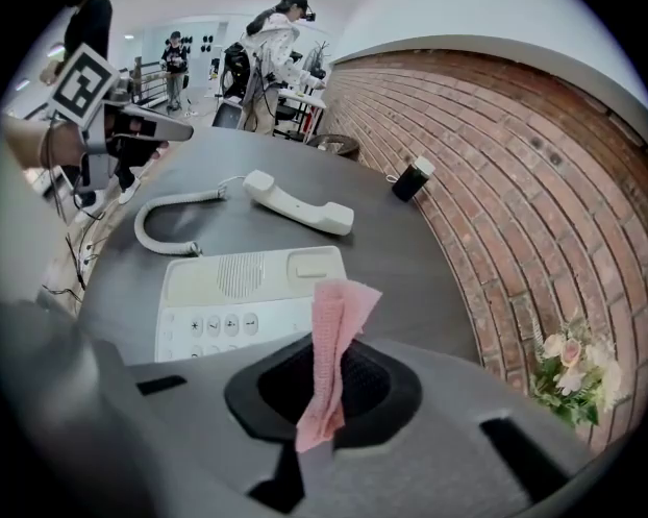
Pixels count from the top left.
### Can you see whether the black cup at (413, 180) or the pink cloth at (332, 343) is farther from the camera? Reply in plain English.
I think the black cup.

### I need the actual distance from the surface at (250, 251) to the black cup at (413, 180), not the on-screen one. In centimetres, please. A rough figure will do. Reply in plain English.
53 cm or so.

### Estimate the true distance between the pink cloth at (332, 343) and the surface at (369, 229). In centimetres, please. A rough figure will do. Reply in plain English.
Around 30 cm, point to point.

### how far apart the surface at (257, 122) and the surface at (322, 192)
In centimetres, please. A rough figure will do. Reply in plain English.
Estimated: 121 cm.

